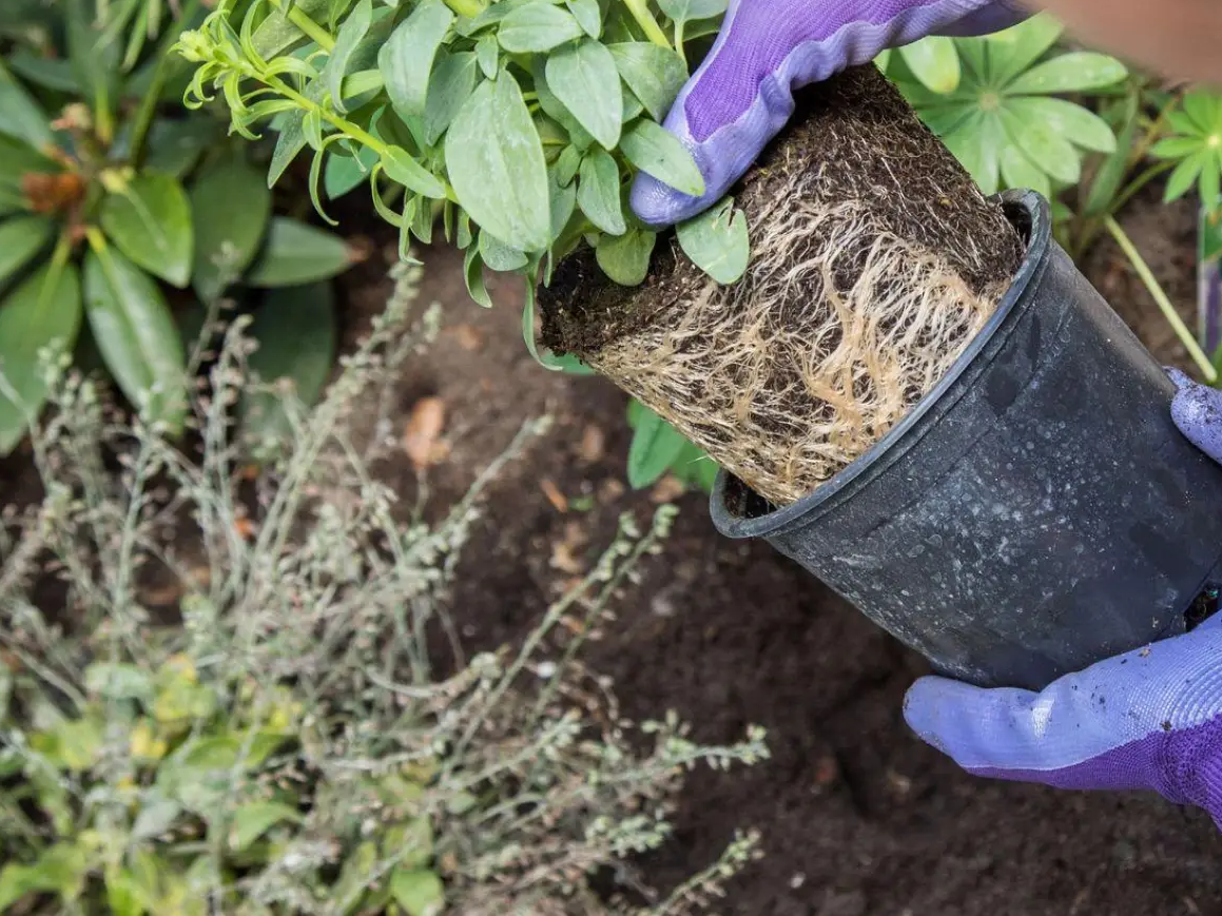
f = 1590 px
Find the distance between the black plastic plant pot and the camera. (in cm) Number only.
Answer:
55.3
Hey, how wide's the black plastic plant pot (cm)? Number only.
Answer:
16.7
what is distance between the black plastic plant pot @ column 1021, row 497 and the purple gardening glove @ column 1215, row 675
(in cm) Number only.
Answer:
10.3
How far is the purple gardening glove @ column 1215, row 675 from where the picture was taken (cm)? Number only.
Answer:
57.9
